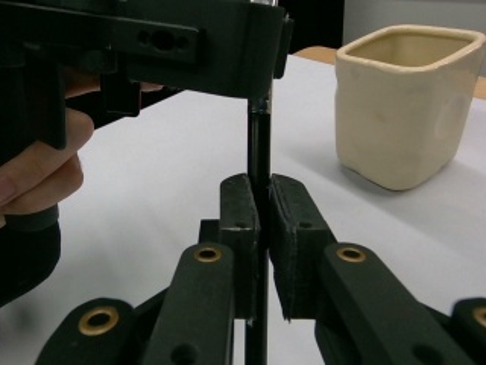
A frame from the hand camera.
How long is the cream square cup located at (395,114), measured along its longest visible side? 133 millimetres
how far away is the cream square cup located at (395,114) from the camera in this shot 228 millimetres
